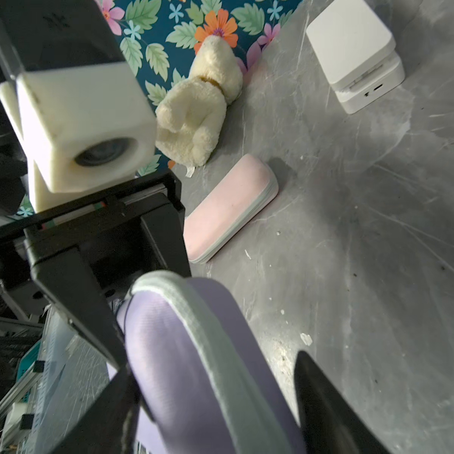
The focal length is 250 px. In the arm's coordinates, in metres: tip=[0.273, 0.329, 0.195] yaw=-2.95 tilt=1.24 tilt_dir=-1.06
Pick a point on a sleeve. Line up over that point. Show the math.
Sleeve: pixel (190, 353)
Where the gripper would land: (368, 400)
Error right in the picture ~ 0.016 m, ignoring height (the point only appears left of the landing spot because of the viewpoint)
Error up in the picture ~ -0.002 m
Picture right, in the arm's axes = (cos(yaw), sin(yaw)) = (cos(-2.95), sin(-2.95)) = (-0.982, -0.190)
Picture up, in the arm's axes = (-sin(yaw), cos(yaw)) = (0.190, -0.982)
Move = error right * picture right + error up * picture up = 0.016 * (-0.982, -0.190) + (-0.002) * (0.190, -0.982) = (-0.016, -0.001) m
New position = tip + move = (0.273, 0.329) + (-0.016, -0.001) = (0.257, 0.328) m
Length of the move = sqrt((-0.016)**2 + (-0.001)**2) = 0.016 m
Lined up before moving (within 0.02 m)? 0.016 < 0.02, so yes
